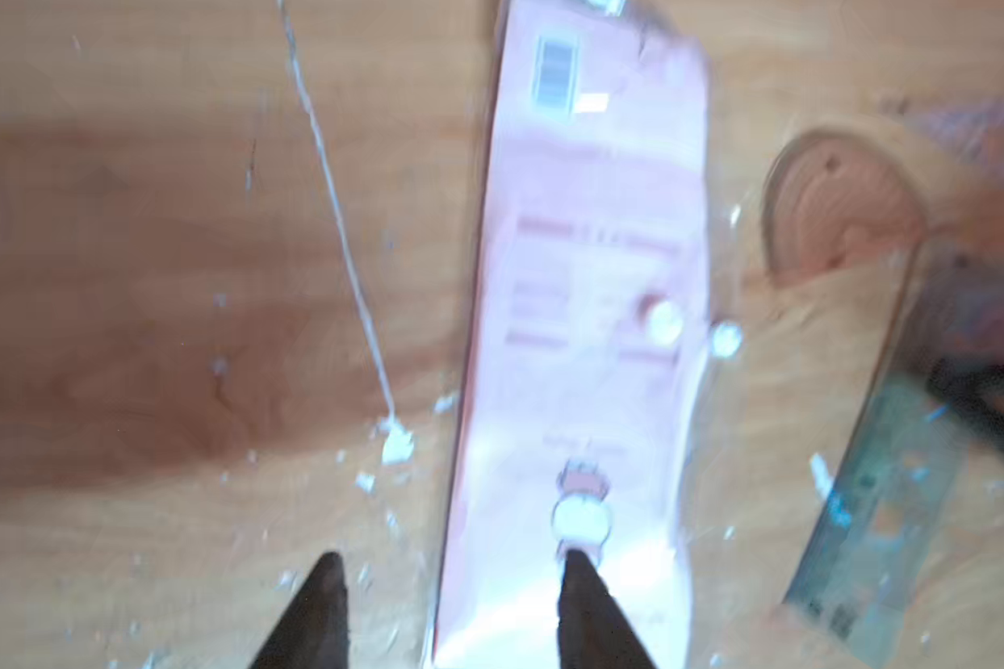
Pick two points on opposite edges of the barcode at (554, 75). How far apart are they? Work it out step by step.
Physical span ≈ 2.5 cm
Edge pixels: (551, 110), (559, 40)
Apparent span = √((559 − 551)² + (110 − 40)²) = 70 px
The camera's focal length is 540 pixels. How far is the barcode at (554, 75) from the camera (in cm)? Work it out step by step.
Depth = focal length × physical span ÷ apparent span = 540 × 2.5 ÷ 70 = 19.3 cm
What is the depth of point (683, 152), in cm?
21.2
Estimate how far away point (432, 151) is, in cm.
19.3
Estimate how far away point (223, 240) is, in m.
0.168
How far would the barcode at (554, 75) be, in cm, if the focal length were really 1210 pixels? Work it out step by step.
Depth = focal length × physical span ÷ apparent span = 1210 × 2.5 ÷ 70 = 43.2 cm
